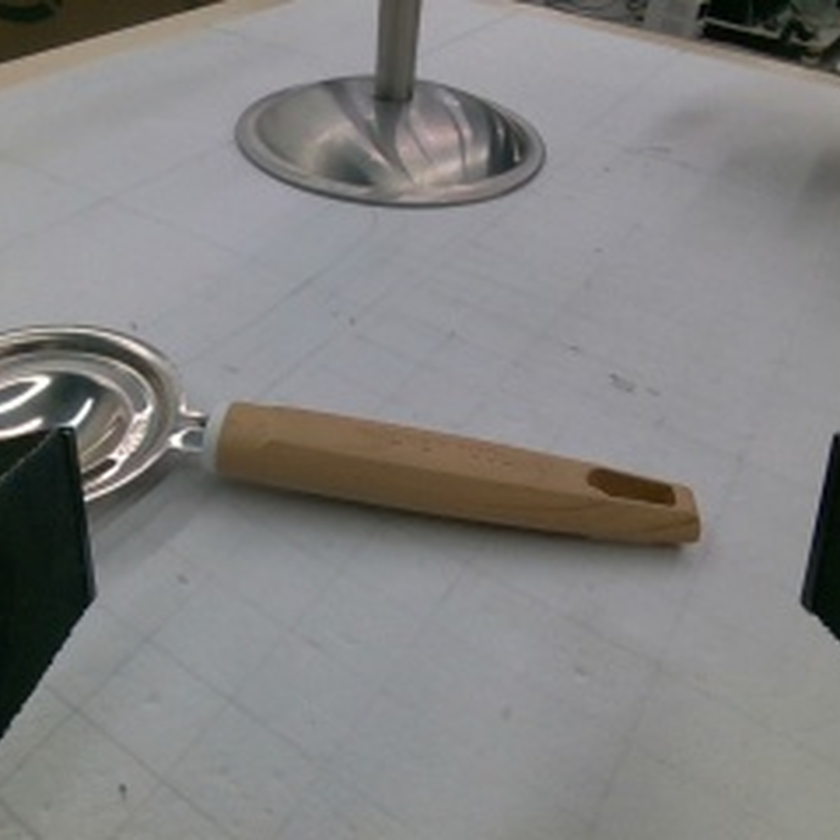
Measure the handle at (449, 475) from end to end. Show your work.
Physical size ≈ 12.1 cm
Endpoints: (207, 434), (697, 518)
Size in pixels = √((697 - 207)² + (518 - 434)²) = 497 px
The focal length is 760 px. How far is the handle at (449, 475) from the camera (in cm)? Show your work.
Distance = focal length × physical size / size in pixels = 760 × 12.1 / 497 = 18.5 cm
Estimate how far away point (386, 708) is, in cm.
15.4
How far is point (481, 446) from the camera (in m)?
0.189
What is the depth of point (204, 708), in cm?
15.1
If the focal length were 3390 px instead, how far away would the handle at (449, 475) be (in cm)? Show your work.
Distance = focal length × physical size / size in pixels = 3390 × 12.1 / 497 = 82.5 cm
